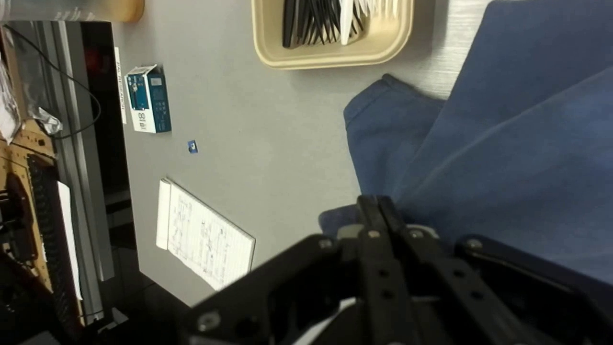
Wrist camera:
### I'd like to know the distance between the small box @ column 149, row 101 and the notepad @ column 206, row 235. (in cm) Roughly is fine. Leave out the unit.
21

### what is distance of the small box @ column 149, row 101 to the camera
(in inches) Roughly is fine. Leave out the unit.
20

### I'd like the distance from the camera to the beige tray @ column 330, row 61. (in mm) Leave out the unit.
284

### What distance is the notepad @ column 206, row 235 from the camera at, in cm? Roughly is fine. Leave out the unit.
53

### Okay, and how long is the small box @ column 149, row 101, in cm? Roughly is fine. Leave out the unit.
10

